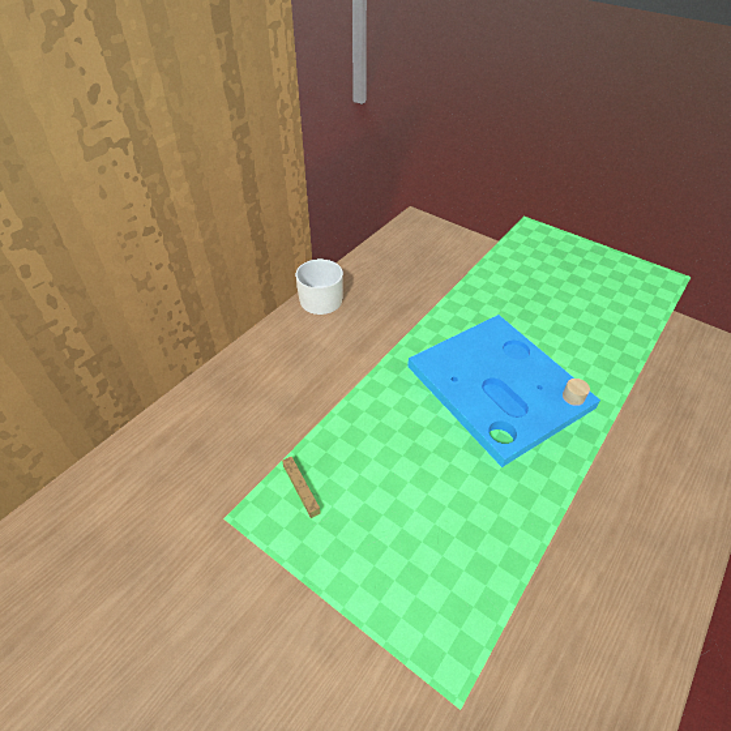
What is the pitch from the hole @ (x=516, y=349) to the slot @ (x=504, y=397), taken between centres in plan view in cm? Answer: 7.3 cm
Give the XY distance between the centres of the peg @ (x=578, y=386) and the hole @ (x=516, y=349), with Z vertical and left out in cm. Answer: 8.2 cm
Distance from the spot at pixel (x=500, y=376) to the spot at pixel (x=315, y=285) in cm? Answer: 26.7 cm
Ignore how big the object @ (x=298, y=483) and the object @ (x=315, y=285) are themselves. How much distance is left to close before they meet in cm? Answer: 21.1 cm
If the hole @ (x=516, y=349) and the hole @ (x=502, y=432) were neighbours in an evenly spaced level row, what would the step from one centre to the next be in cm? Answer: 11.8 cm
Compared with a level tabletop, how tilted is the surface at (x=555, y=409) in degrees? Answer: 0°
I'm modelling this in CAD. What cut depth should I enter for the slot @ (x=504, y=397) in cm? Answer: 1.1 cm
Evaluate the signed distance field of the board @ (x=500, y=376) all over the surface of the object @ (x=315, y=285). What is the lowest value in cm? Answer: 12.6 cm
